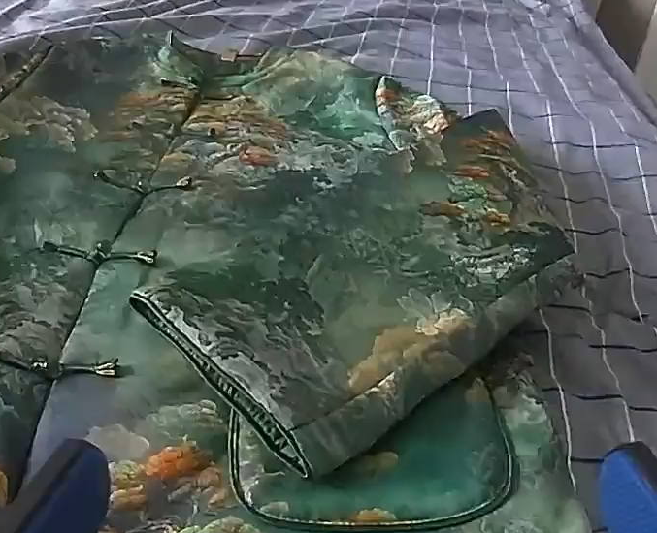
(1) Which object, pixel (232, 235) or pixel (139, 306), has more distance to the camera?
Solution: Pixel (232, 235).
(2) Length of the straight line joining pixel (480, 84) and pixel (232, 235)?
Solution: 19.3 inches.
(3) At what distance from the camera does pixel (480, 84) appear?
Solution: 29.7 inches.
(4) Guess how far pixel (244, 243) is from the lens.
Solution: 14.8 inches.
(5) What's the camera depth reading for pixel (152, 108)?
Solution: 22.6 inches.
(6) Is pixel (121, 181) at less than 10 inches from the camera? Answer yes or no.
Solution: No.
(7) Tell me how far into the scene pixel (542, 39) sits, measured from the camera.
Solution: 39.8 inches.
